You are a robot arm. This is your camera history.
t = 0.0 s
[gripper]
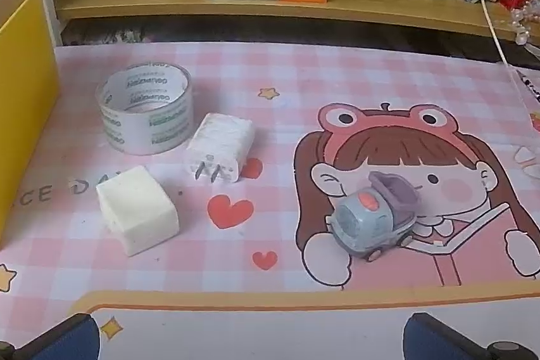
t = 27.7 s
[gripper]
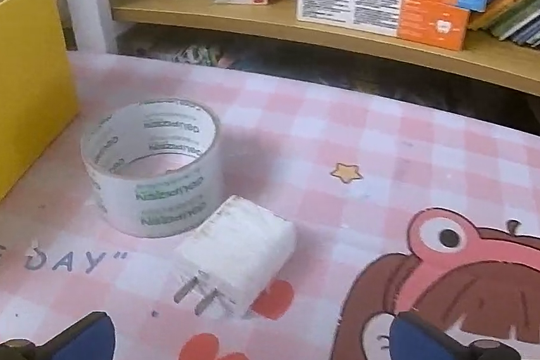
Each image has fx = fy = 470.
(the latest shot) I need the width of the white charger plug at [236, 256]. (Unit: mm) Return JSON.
{"answer_mm": 56}
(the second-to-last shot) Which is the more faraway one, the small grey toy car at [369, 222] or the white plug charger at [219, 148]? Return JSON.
{"answer": "white plug charger"}
